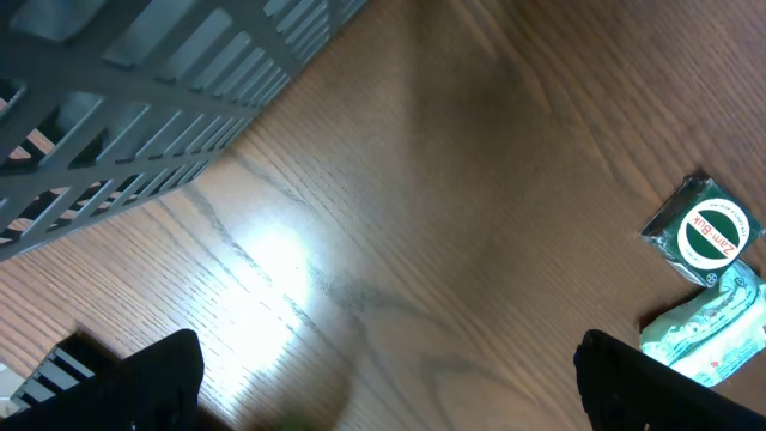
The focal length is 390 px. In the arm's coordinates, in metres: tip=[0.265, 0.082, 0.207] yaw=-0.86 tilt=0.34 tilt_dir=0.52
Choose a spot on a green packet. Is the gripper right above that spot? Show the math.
Green packet: pixel (700, 231)
Spot straight below the gripper: (366, 226)
Gap right in the image ≈ 0.258 m
Gap up in the image ≈ 0.001 m
Image right, in the arm's axes = (cos(yaw), sin(yaw)) = (cos(-0.86), sin(-0.86)) = (0.652, -0.758)
Image up, in the arm's axes = (-sin(yaw), cos(yaw)) = (0.758, 0.652)
Move = gap right × image right + gap up × image up = 0.258 × (0.652, -0.758) + 0.001 × (0.758, 0.652) = (0.169, -0.195) m
Goal = tip + move = (0.265, 0.082) + (0.169, -0.195) = (0.434, -0.113) m
Distance to move = √(0.169² + (-0.195)²) = 0.258 m
Lined up (within 0.02 m)? 0.258 ≥ 0.02, so no
